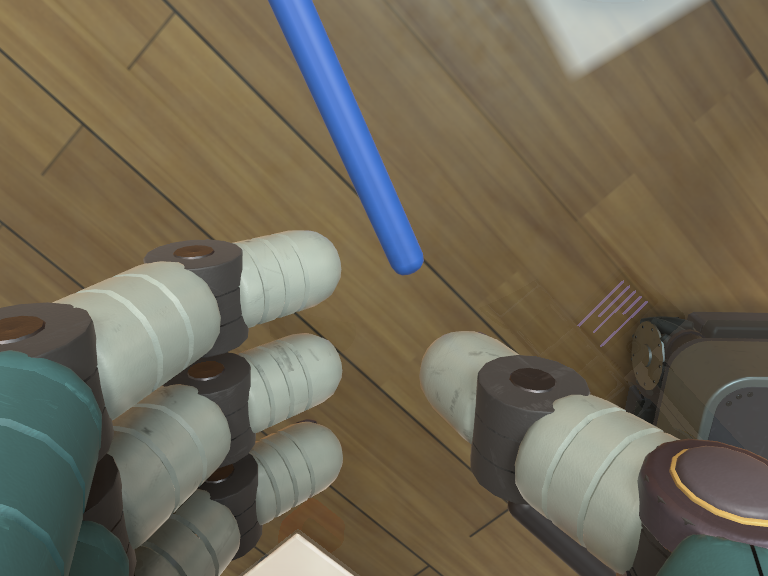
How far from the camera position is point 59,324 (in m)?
0.113

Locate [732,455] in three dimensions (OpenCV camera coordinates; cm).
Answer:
(7.6, 3.7, 12.6)

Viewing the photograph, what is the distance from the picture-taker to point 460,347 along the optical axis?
0.608ft

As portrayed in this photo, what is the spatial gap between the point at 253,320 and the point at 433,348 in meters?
0.061

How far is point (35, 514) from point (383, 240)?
0.165m

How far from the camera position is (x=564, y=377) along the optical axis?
0.166 metres

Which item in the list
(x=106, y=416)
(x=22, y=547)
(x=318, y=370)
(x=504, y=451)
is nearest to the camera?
(x=22, y=547)

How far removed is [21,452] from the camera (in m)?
0.081

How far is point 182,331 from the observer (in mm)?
136

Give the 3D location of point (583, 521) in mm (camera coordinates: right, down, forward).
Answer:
(47, 56, 137)

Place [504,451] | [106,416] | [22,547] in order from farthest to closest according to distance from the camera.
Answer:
[504,451], [106,416], [22,547]

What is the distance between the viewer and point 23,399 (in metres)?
0.090

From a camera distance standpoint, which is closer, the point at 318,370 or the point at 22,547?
the point at 22,547

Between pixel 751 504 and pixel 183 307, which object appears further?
pixel 183 307

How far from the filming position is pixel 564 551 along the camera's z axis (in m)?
0.283

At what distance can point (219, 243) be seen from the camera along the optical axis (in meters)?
0.166

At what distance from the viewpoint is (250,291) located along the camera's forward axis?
0.159 meters

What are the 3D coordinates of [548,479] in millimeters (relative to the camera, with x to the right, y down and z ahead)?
(41, 48, 144)

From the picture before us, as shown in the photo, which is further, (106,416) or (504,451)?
(504,451)

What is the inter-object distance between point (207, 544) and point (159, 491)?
3.7 cm

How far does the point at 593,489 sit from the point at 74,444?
11.0 cm

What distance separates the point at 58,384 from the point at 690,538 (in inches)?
4.68

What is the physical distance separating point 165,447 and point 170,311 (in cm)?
3.5
